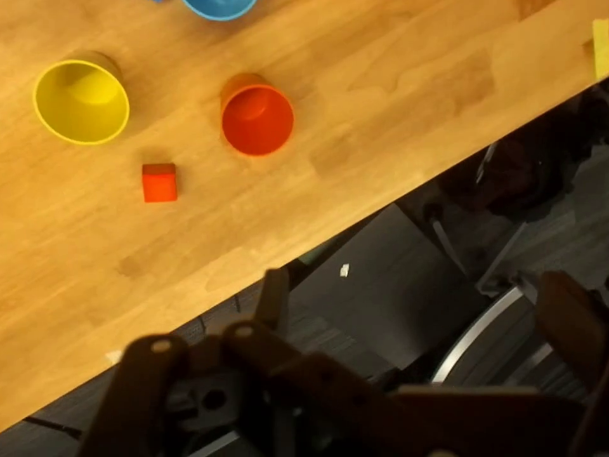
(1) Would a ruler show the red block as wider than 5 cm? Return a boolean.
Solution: false
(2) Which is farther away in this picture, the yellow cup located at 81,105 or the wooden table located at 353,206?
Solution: It would be the wooden table.
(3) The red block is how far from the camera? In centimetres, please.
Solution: Somewhere near 53.9 cm.
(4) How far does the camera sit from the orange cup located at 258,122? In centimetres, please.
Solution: I'd estimate 54.7 cm.
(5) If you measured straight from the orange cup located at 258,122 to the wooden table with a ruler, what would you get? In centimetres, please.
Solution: Around 19.6 cm.
